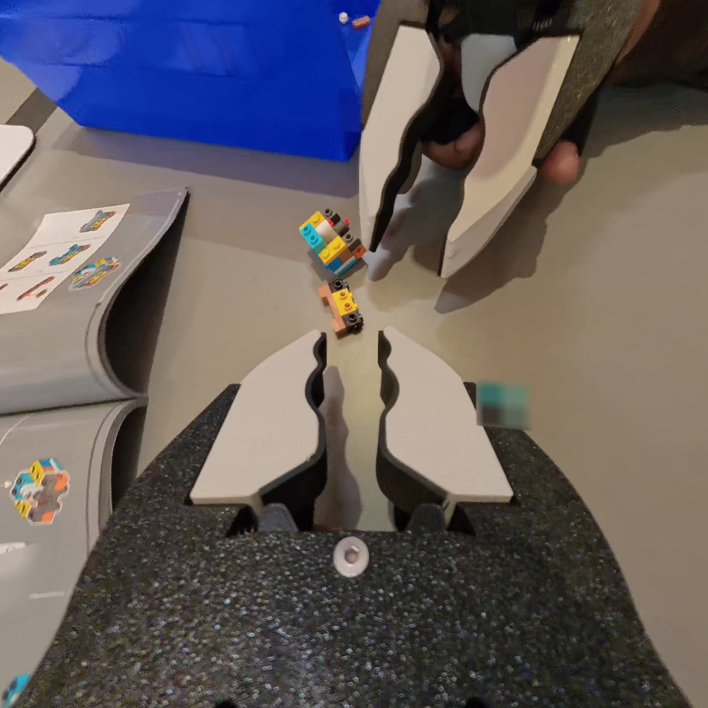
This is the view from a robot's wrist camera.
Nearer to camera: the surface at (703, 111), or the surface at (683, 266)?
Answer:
the surface at (683, 266)
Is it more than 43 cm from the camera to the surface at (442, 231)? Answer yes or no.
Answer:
no
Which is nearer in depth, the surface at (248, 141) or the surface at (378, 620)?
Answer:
the surface at (378, 620)
